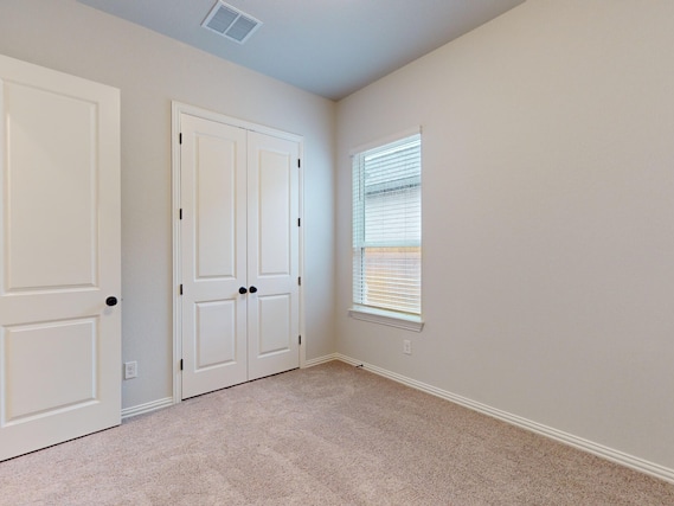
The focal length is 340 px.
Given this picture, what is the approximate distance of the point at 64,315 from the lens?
2.05m

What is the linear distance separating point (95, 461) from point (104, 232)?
1.37 m

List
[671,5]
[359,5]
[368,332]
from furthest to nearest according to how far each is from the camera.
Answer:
[368,332] > [359,5] > [671,5]

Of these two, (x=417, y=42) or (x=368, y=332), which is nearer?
(x=417, y=42)

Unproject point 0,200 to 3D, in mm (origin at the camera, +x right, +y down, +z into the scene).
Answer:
(-1914, -296, 1854)

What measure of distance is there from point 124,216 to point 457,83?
2.73 m

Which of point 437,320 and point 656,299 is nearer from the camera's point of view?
point 656,299

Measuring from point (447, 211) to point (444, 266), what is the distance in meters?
0.44

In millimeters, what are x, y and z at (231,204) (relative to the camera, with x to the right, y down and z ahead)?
(-939, -430, 2982)

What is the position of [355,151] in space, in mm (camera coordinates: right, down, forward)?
(192, -1064, 3577)

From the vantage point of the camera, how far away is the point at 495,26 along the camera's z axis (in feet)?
8.25

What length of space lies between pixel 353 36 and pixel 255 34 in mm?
759

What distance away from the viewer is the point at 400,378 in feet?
10.3

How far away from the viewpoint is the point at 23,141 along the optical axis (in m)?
1.92

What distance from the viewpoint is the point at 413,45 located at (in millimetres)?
2803

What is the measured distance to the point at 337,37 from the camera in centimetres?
266

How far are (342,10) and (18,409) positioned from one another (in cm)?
324

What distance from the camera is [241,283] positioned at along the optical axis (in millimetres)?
3067

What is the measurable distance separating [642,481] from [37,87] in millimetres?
4028

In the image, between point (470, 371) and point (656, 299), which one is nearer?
point (656, 299)

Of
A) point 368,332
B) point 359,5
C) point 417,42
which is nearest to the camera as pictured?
point 359,5

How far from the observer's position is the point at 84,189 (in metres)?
2.12

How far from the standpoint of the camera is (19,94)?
6.25 ft
